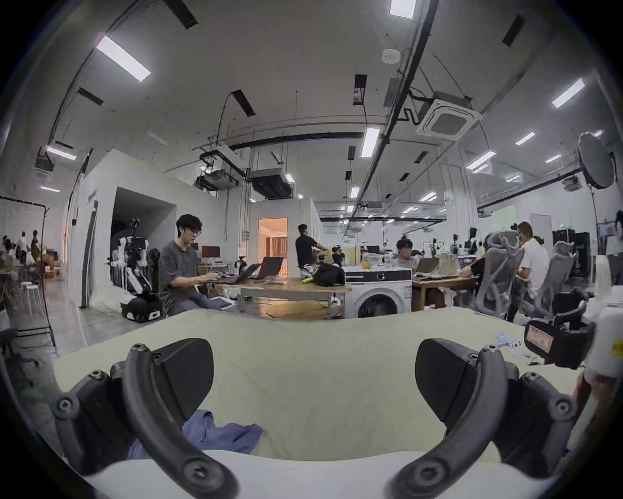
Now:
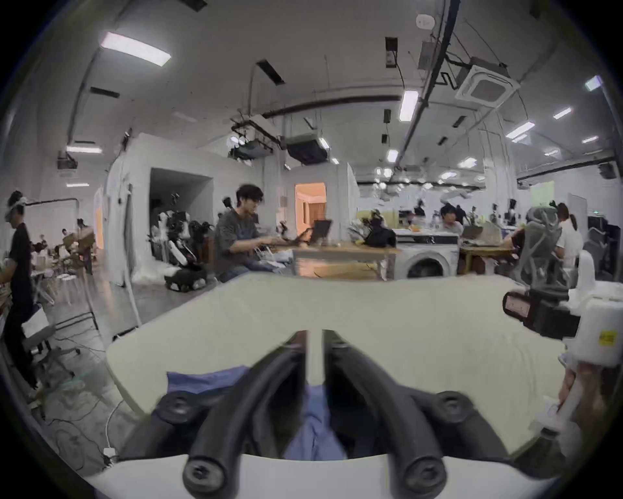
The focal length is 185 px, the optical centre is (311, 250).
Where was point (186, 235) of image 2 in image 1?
[144, 263]
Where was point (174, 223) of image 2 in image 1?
[132, 249]
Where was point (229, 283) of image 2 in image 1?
[172, 317]
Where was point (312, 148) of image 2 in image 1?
[276, 183]
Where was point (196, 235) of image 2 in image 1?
[156, 264]
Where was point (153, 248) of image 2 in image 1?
[112, 272]
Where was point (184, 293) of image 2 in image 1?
[139, 323]
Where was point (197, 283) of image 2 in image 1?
[152, 315]
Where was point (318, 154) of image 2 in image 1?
[281, 190]
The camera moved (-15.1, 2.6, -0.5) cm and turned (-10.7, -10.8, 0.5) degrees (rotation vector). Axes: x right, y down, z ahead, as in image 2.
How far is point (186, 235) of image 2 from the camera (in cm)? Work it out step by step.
Same point in image 1: (144, 263)
Lens distortion: too large to triangulate
Depth by eye ≈ 268.8 cm
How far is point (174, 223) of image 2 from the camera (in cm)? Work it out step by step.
Same point in image 1: (132, 249)
Lens distortion: too large to triangulate
Depth by eye ≈ 235.5 cm
